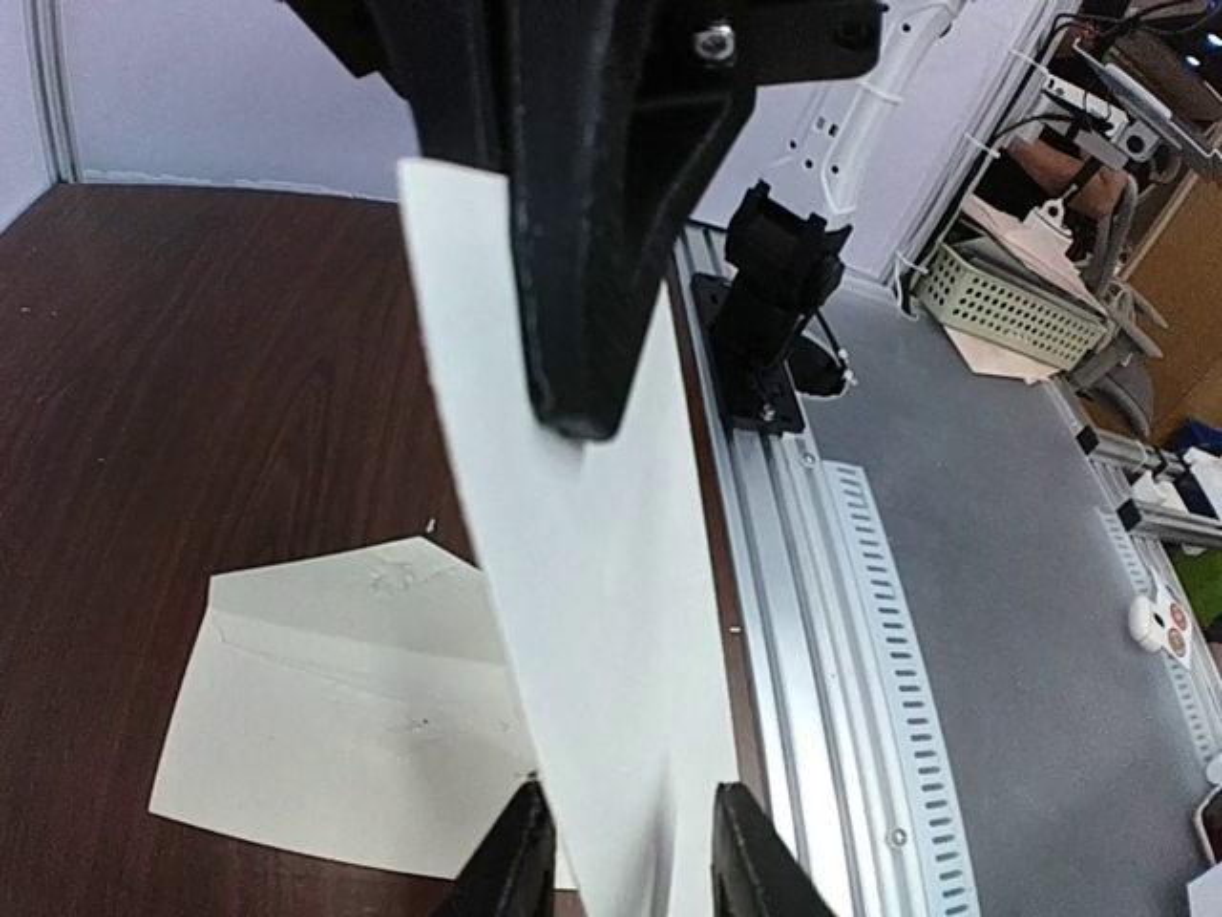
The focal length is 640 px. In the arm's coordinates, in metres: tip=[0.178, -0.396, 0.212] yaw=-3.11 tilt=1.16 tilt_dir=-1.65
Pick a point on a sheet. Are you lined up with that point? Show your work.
Sheet: at (346, 726)
Going straight down, the gripper lands at: (520, 895)
Error right in the image ≈ -0.088 m
Error up in the image ≈ 0.067 m
Image right, in the arm's axes = (cos(yaw), sin(yaw)) = (cos(-3.11), sin(-3.11)) = (-1.000, -0.032)
Image up, in the arm's axes = (-sin(yaw), cos(yaw)) = (0.032, -1.000)
Move = error right × image right + error up × image up = -0.088 × (-1.000, -0.032) + 0.067 × (0.032, -1.000) = (0.090, -0.064) m
Goal = tip + move = (0.178, -0.396) + (0.090, -0.064) = (0.268, -0.460) m
Length of the move = √(0.090² + (-0.064)²) = 0.110 m
Lined up (within 0.02 m)? 0.110 ≥ 0.02, so no
